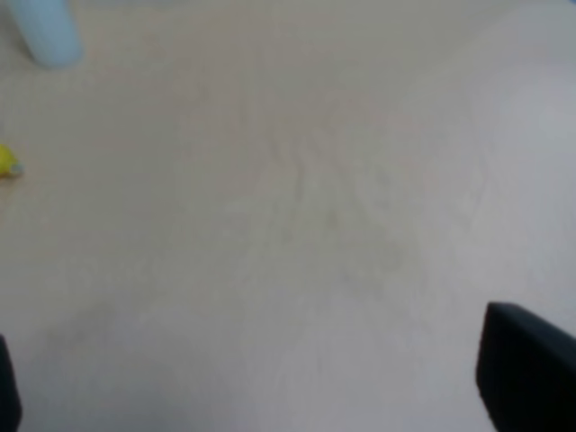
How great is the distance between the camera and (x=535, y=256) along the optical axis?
0.407 m

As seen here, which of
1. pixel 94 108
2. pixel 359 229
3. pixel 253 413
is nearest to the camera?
pixel 253 413

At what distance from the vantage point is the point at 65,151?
488 mm

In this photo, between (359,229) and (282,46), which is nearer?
(359,229)

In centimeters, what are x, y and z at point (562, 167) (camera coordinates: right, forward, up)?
(21.7, 45.1, 4.8)

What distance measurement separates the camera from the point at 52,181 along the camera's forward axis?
0.470m

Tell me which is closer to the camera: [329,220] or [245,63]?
[329,220]

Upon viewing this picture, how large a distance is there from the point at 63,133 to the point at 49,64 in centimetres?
9.5

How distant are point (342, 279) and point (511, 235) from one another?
133mm

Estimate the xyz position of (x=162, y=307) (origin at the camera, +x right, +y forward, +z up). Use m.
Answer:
(-0.094, 0.399, -0.057)

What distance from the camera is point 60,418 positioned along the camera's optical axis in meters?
0.358

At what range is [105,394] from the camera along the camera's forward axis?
0.365 metres

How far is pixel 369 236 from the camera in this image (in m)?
0.424

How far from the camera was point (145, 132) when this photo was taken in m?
0.497

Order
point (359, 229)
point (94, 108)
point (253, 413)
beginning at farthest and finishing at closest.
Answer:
point (94, 108)
point (359, 229)
point (253, 413)

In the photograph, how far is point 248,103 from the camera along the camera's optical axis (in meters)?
0.512

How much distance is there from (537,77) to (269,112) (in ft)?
0.810

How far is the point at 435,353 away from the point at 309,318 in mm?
88

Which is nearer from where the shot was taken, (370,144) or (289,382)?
(289,382)

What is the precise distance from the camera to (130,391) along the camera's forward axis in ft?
1.199

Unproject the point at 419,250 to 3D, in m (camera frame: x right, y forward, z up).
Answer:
(0.095, 0.414, -0.017)

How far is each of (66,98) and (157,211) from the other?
0.170m

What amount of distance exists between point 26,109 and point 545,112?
0.470m
